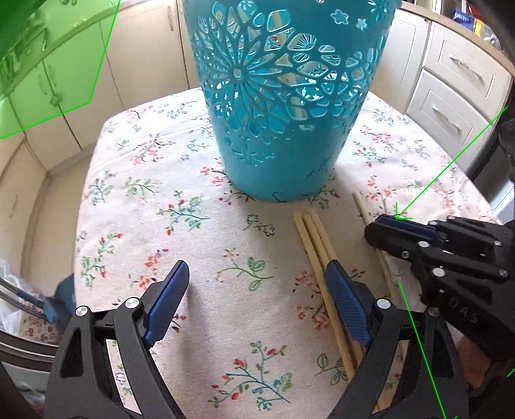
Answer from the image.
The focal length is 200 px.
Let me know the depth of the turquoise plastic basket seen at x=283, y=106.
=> 8.4 cm.
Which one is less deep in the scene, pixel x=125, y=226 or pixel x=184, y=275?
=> pixel x=184, y=275
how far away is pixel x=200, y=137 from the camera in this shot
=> About 20.6 cm.
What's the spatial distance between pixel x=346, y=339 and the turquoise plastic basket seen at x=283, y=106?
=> My estimate is 13.8 cm.
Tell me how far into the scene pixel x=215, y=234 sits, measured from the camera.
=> I'd say 14.1 cm.
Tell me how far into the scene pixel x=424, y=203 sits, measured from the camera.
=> The camera is 15.6 cm from pixel x=424, y=203.
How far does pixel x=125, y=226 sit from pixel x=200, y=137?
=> Looks like 12.4 cm.
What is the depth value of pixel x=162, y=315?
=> 7.3 cm from the camera.
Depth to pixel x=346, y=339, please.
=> About 9.6 cm from the camera.
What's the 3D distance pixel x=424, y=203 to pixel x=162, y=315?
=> 24.5 cm
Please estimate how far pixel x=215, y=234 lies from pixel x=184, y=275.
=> Straight line: 4.1 cm.
